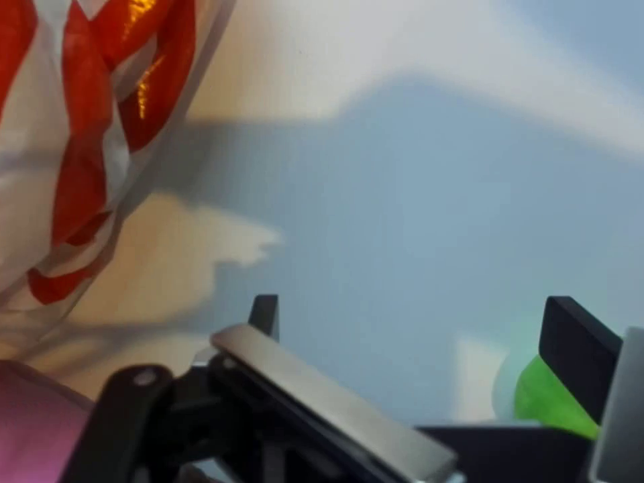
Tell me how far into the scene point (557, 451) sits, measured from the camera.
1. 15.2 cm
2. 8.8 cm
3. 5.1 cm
2.
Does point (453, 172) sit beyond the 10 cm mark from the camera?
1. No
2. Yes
2.
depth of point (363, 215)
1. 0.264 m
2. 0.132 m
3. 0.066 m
1.
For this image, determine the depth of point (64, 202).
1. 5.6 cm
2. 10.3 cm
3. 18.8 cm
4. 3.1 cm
3.
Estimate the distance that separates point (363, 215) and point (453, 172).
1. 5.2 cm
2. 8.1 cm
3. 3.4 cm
1.
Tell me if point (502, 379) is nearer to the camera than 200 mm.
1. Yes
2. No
2.
